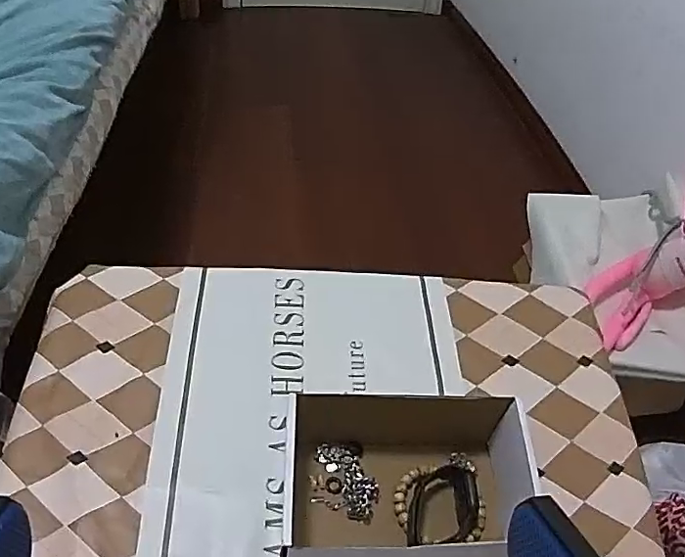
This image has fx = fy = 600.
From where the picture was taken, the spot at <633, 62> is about 1192 millimeters away.
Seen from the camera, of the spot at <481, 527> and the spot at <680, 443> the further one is the spot at <680, 443>.
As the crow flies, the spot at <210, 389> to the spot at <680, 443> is 927 millimeters.
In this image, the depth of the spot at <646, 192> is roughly 1170 millimeters.
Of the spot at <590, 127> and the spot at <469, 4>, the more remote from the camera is the spot at <469, 4>.
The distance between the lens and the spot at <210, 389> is 511 millimeters.
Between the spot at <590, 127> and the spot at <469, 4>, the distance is 1064 millimeters.
